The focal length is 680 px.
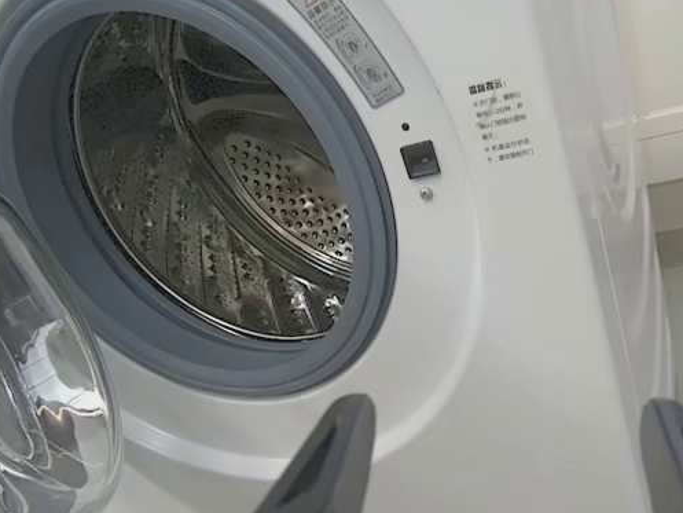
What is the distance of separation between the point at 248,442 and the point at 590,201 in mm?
370

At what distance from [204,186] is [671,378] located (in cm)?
60.6

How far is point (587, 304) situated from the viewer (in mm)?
397

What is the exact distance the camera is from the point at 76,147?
61.2 cm

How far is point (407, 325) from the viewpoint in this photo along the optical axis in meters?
0.485

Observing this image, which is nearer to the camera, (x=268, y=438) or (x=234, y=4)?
(x=234, y=4)

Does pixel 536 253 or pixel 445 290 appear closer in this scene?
pixel 536 253

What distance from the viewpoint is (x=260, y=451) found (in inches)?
23.84

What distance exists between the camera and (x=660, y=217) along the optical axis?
106.3cm

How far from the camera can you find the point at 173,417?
62.7 cm

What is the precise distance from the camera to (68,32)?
20.18 inches

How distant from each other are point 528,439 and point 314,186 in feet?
1.483

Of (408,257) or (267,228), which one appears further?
(267,228)

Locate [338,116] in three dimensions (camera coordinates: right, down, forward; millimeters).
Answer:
(-1, -84, 429)

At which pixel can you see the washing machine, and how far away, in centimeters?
[517,267], 40.6 centimeters

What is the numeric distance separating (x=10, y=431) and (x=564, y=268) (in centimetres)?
30.8

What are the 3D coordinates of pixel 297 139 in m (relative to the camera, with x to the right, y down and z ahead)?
(-0.046, -0.127, 0.789)

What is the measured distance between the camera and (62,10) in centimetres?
47.7
